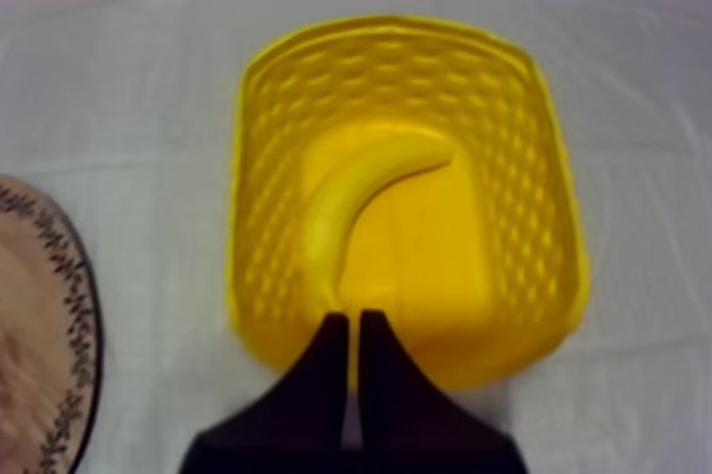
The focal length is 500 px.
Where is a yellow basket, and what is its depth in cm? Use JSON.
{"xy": [529, 187], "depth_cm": 29.7}
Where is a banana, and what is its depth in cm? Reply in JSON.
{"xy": [359, 187], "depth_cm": 33.9}
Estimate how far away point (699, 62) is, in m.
0.432
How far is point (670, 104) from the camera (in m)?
0.406
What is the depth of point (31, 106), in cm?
37.0
